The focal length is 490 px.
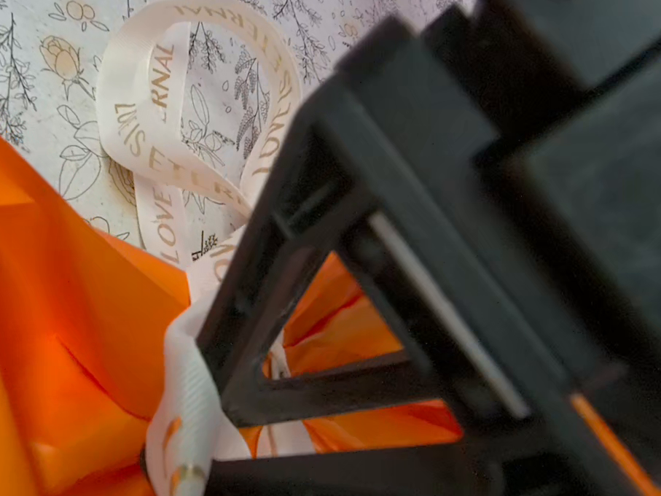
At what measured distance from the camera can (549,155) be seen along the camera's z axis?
59 mm

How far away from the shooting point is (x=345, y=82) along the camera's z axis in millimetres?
63

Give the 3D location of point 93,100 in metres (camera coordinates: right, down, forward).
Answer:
(-0.100, -0.059, 0.191)

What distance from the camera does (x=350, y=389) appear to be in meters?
0.13

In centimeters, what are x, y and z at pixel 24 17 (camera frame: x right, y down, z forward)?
(-12.4, -8.9, 17.6)

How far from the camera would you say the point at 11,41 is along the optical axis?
0.17 m

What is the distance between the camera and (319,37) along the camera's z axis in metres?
0.33

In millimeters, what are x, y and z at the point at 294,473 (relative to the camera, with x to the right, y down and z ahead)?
(-7, 37, 87)

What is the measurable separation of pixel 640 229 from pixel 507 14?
24 mm

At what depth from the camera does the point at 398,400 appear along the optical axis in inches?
5.08

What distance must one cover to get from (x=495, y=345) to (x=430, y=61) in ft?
0.10

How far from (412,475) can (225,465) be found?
0.111ft

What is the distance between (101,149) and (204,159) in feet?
0.17

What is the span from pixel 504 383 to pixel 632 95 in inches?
1.23

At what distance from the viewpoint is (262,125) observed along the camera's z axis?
26.6cm

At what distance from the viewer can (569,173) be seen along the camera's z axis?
6.0 cm

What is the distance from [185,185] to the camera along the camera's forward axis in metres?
0.20

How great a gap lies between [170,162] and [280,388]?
108mm
